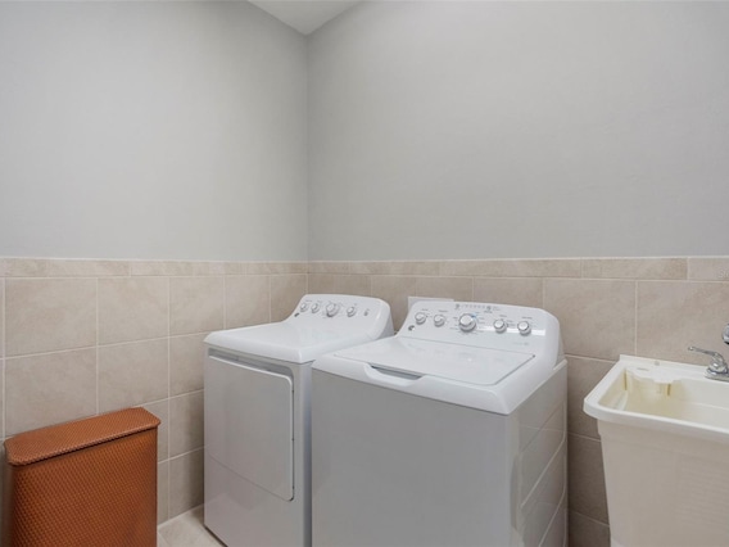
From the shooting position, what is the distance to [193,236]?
170 cm

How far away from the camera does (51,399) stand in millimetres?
1285

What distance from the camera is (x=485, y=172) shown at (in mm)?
1561

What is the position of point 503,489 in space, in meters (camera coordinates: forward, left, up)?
(0.78, -0.30, -0.46)

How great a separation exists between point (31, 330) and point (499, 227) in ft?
5.91

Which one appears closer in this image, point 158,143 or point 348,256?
point 158,143

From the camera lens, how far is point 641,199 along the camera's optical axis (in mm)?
1233

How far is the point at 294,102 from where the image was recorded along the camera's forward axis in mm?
2213

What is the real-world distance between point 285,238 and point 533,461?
1660 millimetres

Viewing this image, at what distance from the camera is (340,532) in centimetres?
104

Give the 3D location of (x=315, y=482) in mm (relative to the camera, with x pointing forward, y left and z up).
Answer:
(1120, 155, -646)

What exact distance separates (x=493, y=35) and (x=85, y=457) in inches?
86.0

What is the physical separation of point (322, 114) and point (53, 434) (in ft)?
6.49

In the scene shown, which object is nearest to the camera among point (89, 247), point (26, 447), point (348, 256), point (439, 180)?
point (26, 447)

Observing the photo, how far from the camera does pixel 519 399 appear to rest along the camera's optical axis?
0.85 meters

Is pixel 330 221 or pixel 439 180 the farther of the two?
pixel 330 221

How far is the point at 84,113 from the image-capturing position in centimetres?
136

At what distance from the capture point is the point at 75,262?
134cm

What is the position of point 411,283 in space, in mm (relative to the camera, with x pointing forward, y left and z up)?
(1784, -227, -47)

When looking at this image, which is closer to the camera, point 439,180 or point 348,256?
point 439,180

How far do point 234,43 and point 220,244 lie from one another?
1.06m

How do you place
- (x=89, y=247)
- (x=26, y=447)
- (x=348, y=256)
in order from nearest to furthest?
(x=26, y=447), (x=89, y=247), (x=348, y=256)

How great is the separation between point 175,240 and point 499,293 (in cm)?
145
